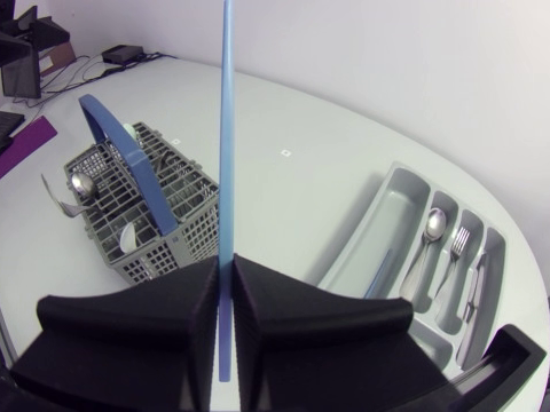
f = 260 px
If you measured straight from the spoon at (435, 223) to the surface at (134, 389) with a ruler, what would you get? (Unit: centimetres)
47.1 cm or so.

If you measured straight from the surface at (296, 94) to the surface at (102, 53) with a ruler, what would you get? (Unit: centimetres)
99.2 cm or so.

If you measured straight from the surface at (307, 81) to the surface at (97, 89) with a ruler, what would you get? (Unit: centimetres)
73.8 cm or so.

